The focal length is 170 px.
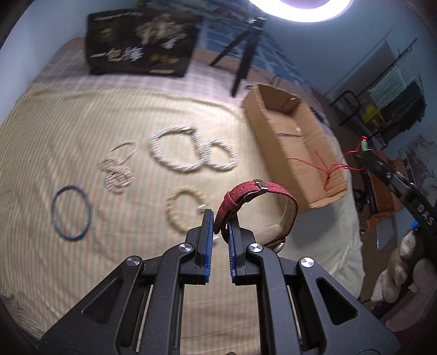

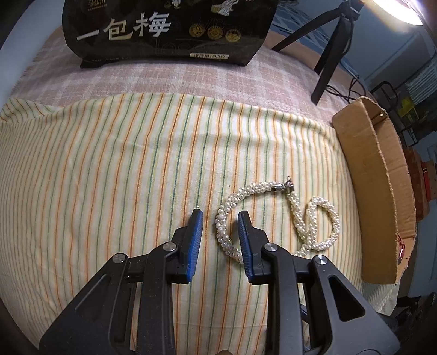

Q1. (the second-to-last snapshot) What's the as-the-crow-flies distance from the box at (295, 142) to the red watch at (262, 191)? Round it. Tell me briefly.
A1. About 31 centimetres apart.

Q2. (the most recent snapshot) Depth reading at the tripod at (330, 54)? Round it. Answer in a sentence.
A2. It's 16 centimetres away.

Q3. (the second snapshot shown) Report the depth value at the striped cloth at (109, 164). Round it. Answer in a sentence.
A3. It's about 11 centimetres away.

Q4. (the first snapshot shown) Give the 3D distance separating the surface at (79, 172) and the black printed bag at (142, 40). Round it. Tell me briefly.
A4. roughly 26 centimetres

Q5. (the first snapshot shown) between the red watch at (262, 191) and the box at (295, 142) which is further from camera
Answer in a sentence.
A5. The farther one is the box.

